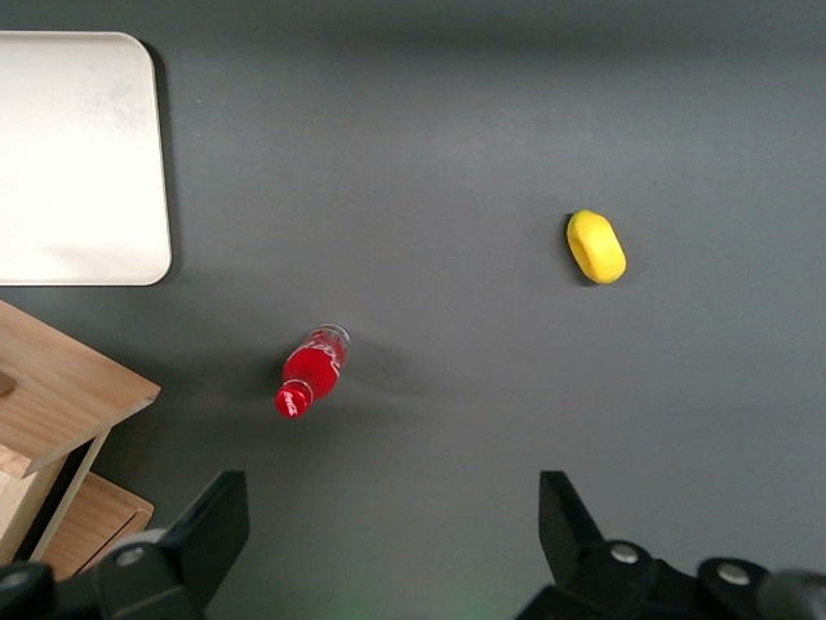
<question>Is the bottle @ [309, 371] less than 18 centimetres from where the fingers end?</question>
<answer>no</answer>
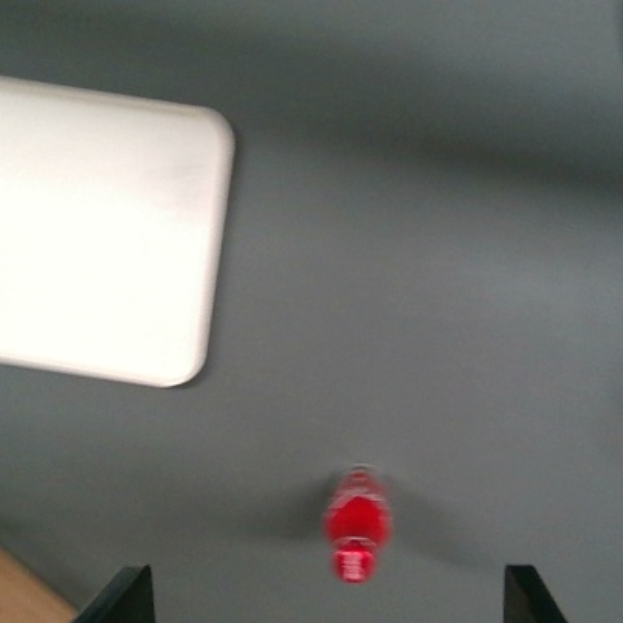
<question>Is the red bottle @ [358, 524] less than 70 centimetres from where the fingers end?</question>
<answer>yes</answer>
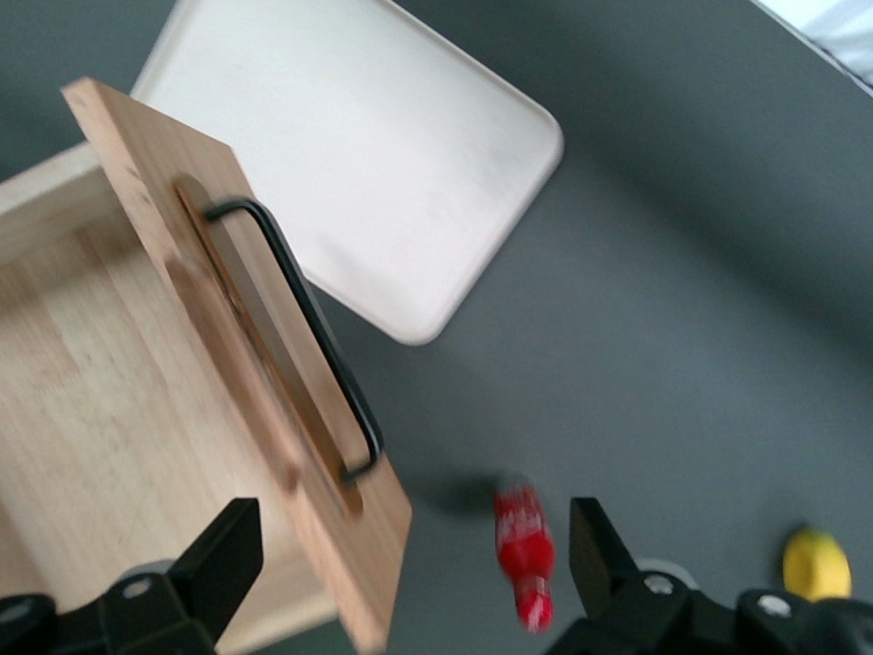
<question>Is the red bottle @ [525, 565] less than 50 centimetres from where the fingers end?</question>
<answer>yes</answer>
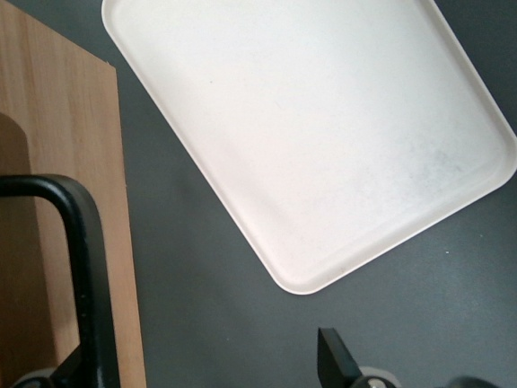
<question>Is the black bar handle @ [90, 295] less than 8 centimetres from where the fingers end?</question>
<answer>yes</answer>
